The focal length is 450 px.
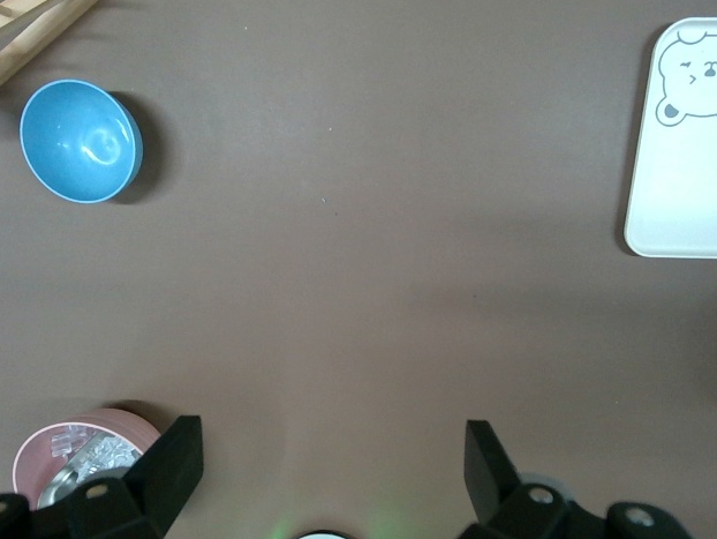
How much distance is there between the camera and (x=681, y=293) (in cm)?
56.5

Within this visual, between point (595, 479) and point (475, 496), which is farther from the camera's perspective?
point (595, 479)

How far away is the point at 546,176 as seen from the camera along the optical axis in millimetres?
542

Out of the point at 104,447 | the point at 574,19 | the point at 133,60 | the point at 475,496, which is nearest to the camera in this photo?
the point at 475,496

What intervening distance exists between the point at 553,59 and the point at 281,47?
31.7cm

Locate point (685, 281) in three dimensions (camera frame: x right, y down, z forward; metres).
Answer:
(0.418, 0.015, 0.561)

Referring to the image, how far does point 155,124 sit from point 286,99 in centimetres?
16.8

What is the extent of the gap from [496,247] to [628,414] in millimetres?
306

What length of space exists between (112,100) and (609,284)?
2.086ft

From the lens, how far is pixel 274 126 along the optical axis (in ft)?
1.797

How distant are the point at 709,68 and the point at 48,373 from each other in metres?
0.936

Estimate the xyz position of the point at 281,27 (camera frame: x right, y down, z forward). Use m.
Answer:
(-0.089, -0.282, 0.523)

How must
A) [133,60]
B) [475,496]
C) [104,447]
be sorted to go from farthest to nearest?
[104,447]
[133,60]
[475,496]

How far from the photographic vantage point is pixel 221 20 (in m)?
0.525

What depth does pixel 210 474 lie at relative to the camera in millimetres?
664

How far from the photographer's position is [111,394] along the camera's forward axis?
0.643 metres

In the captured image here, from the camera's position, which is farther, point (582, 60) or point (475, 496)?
point (582, 60)

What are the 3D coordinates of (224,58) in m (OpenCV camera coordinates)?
(-0.160, -0.251, 0.534)

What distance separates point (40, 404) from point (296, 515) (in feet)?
1.353

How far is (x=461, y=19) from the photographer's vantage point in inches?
20.08

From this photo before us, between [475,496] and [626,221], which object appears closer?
[475,496]

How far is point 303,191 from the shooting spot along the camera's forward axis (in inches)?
22.17

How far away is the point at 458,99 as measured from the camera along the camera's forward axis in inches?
20.83
